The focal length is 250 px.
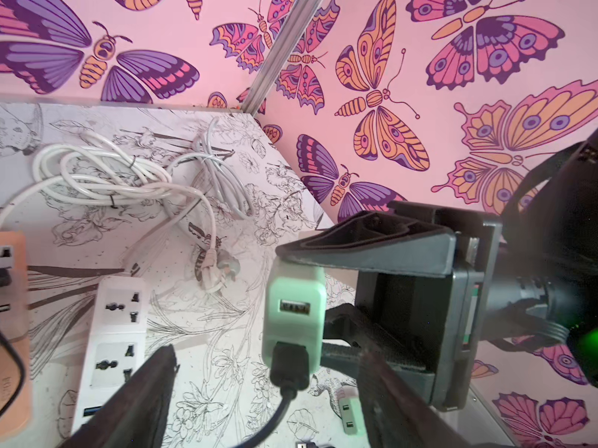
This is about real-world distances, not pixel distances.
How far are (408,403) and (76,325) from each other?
0.301 m

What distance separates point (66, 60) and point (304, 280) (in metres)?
0.491

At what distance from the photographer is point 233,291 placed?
36.6 centimetres

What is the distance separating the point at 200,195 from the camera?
0.354 metres

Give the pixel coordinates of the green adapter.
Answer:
(293, 310)

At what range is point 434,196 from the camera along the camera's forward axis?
1.883ft

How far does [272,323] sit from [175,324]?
0.241m

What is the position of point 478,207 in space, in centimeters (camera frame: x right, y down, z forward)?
(34.8, -3.1, 54.3)

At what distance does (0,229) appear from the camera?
0.721ft

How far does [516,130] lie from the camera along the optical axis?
48.4 centimetres

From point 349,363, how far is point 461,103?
54.2 cm

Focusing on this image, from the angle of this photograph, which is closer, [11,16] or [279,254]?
[279,254]

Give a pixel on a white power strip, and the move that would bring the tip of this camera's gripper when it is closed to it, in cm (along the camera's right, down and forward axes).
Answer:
(115,342), offset (-16.1, 5.6, 12.4)

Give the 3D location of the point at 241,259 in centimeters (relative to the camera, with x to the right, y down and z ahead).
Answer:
(-9.7, 5.5, 40.8)

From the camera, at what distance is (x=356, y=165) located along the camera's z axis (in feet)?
2.083

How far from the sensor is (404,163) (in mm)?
583

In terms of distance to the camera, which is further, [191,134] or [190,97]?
[190,97]

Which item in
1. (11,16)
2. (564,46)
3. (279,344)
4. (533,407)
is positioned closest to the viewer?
(279,344)

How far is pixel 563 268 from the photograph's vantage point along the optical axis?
171 mm
